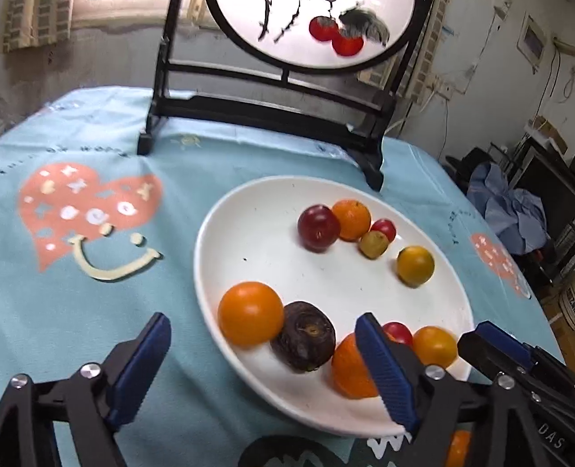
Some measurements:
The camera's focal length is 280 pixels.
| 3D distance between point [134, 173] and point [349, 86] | 951 mm. |
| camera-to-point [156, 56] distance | 746 mm. |
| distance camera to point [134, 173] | 259 mm. |
